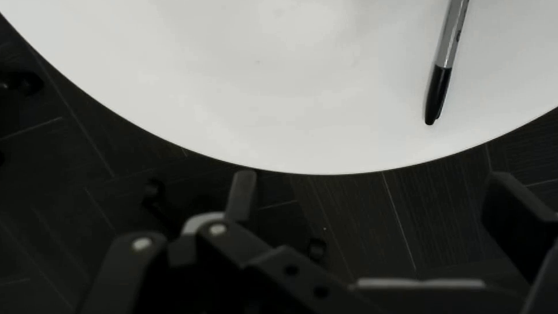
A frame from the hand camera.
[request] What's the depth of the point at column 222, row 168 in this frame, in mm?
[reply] 1264mm
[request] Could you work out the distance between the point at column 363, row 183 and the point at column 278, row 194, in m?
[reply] 0.260m
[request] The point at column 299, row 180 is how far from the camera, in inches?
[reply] 50.0in
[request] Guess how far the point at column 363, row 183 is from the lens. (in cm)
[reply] 123.2cm
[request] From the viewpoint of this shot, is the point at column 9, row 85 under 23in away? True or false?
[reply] False
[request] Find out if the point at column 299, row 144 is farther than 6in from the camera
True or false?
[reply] True
